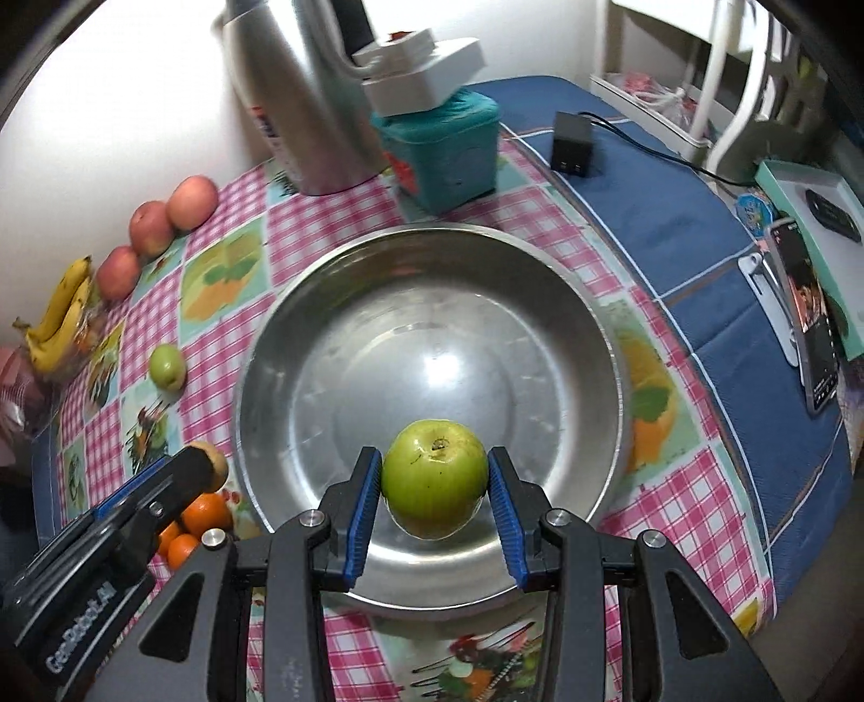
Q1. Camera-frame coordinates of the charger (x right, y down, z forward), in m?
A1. 0.125, -0.212, 0.218

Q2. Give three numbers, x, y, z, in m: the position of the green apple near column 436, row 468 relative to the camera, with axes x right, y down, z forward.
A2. 0.002, 0.030, 0.101

